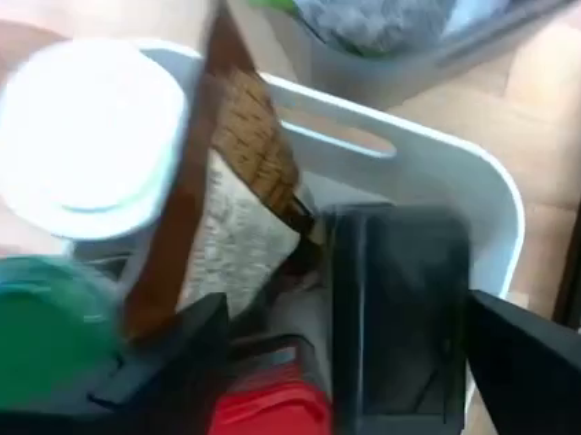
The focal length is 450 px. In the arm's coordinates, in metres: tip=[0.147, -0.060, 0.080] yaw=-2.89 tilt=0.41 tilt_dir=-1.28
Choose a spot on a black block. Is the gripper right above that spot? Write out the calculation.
Black block: pixel (397, 325)
Going straight down, the gripper lands at: (355, 316)
Offset right in the picture ≈ 0.010 m
Offset up in the picture ≈ -0.002 m
Picture right, in the arm's axes = (cos(yaw), sin(yaw)) = (cos(-2.89), sin(-2.89)) = (-0.969, -0.249)
Picture up, in the arm's axes = (-sin(yaw), cos(yaw)) = (0.249, -0.969)
Move = offset right × picture right + offset up × picture up = 0.010 × (-0.969, -0.249) + (-0.002) × (0.249, -0.969) = (-0.010, -0.001) m
New position = tip + move = (0.147, -0.060) + (-0.010, -0.001) = (0.137, -0.061) m
Distance to move = √((-0.010)² + (-0.001)²) = 0.010 m
Lined up (within 0.02 m)? 0.010 < 0.02, so yes
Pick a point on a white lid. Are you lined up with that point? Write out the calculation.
White lid: pixel (83, 133)
Going straight down, the gripper lands at: (355, 316)
Offset right in the picture ≈ -0.060 m
Offset up in the picture ≈ 0.040 m
Picture right, in the arm's axes = (cos(yaw), sin(yaw)) = (cos(-2.89), sin(-2.89)) = (-0.969, -0.249)
Picture up, in the arm's axes = (-sin(yaw), cos(yaw)) = (0.249, -0.969)
Move = offset right × picture right + offset up × picture up = -0.060 × (-0.969, -0.249) + 0.040 × (0.249, -0.969) = (0.068, -0.024) m
New position = tip + move = (0.147, -0.060) + (0.068, -0.024) = (0.215, -0.084) m
Distance to move = √(0.068² + (-0.024)²) = 0.072 m
Lined up (within 0.02 m)? 0.072 ≥ 0.02, so no
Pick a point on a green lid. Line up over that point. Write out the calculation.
Green lid: pixel (14, 341)
Going straight down, the gripper lands at: (355, 316)
Offset right in the picture ≈ -0.072 m
Offset up in the picture ≈ -0.004 m
Picture right, in the arm's axes = (cos(yaw), sin(yaw)) = (cos(-2.89), sin(-2.89)) = (-0.969, -0.249)
Picture up, in the arm's axes = (-sin(yaw), cos(yaw)) = (0.249, -0.969)
Move = offset right × picture right + offset up × picture up = -0.072 × (-0.969, -0.249) + (-0.004) × (0.249, -0.969) = (0.069, 0.022) m
New position = tip + move = (0.147, -0.060) + (0.069, 0.022) = (0.216, -0.038) m
Distance to move = √(0.069² + 0.022²) = 0.072 m
Lined up before the move (within 0.02 m)? 0.072 ≥ 0.02, so no
